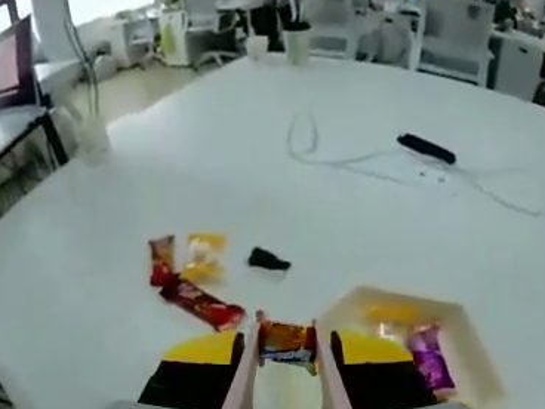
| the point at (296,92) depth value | 0.76 m |
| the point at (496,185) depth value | 0.44 m |
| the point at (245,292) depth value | 0.34 m |
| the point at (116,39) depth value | 3.73 m |
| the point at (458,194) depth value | 0.43 m |
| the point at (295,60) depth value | 0.88 m |
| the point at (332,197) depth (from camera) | 0.45 m |
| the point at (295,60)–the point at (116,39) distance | 4.20 m |
